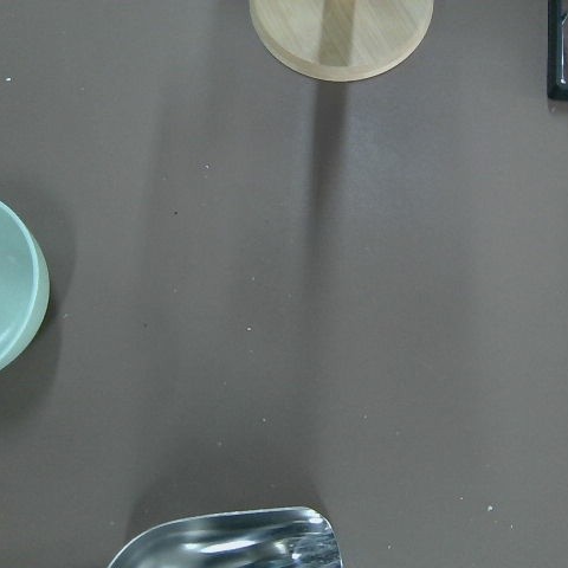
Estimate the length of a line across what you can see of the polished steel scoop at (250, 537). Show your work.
Physical size ≈ 12.4 cm
Endpoints: (135, 537), (335, 537)
Size in pixels = 335 − 135 = 200 px
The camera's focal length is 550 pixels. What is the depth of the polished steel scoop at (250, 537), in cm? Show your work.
Distance = focal length × physical size ÷ size in pixels = 550 × 12.4 ÷ 200 = 34.1 cm
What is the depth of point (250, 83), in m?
0.44
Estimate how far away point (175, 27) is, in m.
0.45
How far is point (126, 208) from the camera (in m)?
0.42
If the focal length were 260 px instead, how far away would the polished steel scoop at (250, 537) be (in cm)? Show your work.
Distance = focal length × physical size ÷ size in pixels = 260 × 12.4 ÷ 200 = 16.1 cm
